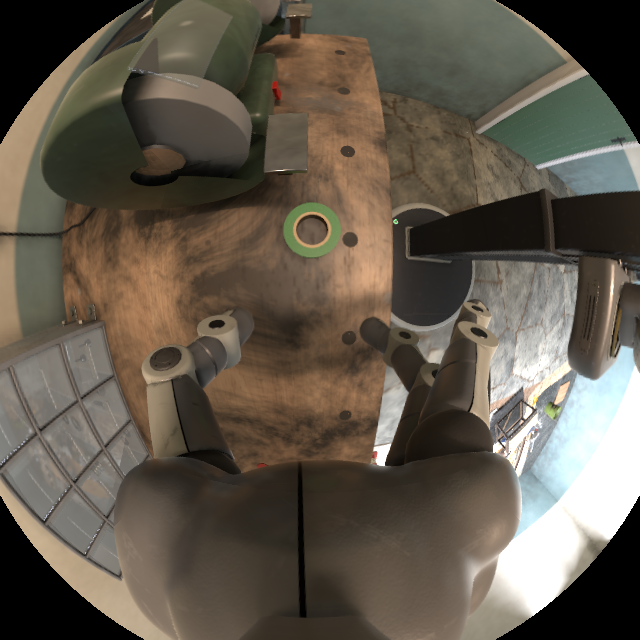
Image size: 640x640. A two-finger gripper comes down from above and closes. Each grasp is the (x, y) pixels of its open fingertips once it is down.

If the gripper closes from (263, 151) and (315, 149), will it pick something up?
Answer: Yes

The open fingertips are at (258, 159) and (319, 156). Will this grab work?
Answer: Yes

